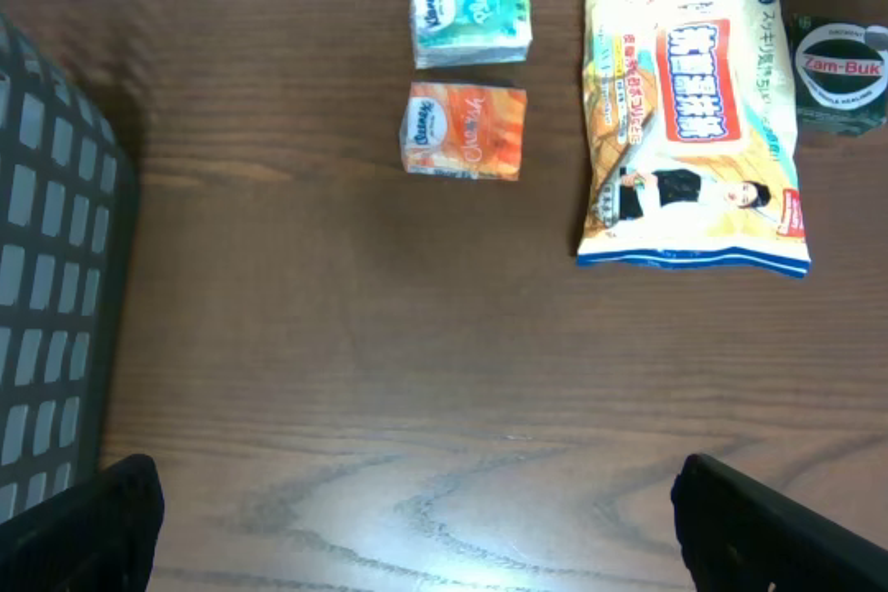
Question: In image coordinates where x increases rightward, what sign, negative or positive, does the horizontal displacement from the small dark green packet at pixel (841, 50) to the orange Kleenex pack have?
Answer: negative

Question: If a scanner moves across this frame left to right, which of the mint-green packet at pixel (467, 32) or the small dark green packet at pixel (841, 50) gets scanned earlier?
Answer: the mint-green packet

